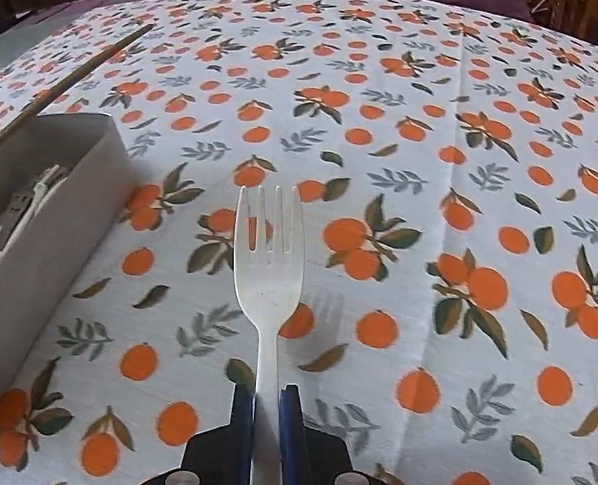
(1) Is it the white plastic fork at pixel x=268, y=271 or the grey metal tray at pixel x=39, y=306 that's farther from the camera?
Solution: The grey metal tray.
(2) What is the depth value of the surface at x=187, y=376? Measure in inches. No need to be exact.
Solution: 8 in.
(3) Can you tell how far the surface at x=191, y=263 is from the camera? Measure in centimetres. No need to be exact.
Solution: 24 cm.
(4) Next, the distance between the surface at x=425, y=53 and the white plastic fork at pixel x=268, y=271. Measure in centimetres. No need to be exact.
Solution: 37 cm.
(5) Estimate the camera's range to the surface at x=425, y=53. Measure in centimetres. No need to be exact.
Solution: 41 cm.
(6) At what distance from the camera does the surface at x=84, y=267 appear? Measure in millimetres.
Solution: 241 mm.
